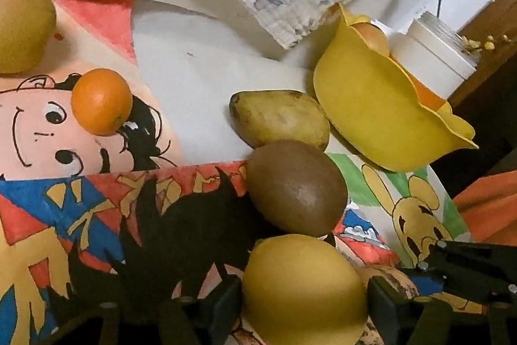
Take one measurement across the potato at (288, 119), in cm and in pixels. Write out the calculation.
Physical size: about 6.8 cm
Endpoints: (231, 118), (328, 120)
Size in pixels = sqrt((328 - 231)^2 + (120 - 118)^2) = 97 px
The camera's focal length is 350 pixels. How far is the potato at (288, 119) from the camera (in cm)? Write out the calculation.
Distance = focal length * physical size / size in pixels = 350 * 6.8 / 97 = 24.5 cm
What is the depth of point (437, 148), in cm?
34.2
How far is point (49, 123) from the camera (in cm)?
14.6
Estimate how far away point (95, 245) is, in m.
0.131
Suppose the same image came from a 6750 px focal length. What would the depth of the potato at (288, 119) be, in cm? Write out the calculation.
Distance = focal length * physical size / size in pixels = 6750 * 6.8 / 97 = 473.2 cm
